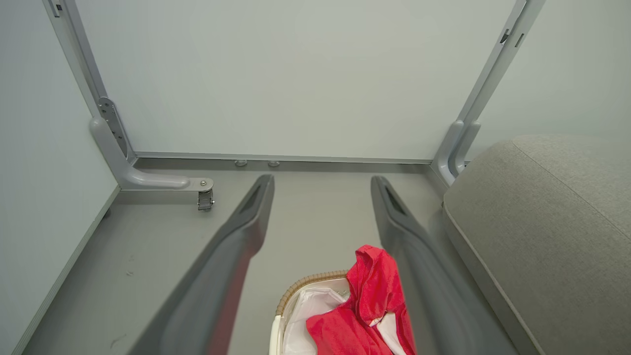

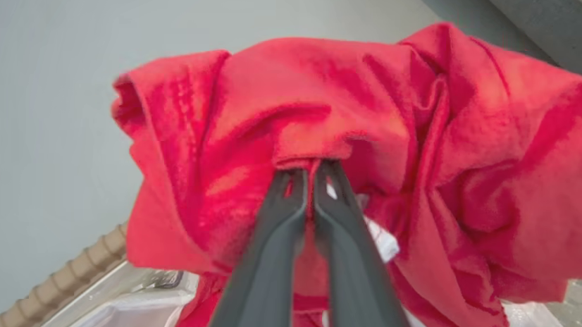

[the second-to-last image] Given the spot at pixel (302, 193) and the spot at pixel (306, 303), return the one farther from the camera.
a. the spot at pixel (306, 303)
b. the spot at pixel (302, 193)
b
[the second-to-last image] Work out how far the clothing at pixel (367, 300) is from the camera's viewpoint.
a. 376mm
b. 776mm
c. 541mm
a
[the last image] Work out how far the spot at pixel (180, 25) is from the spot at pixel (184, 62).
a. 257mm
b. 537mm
a
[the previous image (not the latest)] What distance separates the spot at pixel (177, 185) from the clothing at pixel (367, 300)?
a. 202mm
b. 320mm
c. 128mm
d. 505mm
d
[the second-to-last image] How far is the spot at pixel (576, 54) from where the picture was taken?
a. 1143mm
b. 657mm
b
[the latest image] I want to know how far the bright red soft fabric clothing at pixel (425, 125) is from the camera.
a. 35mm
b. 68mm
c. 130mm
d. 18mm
c
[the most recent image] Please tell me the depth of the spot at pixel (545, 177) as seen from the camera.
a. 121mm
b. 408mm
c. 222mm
a
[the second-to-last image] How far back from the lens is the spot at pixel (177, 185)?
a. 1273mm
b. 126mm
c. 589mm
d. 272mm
c
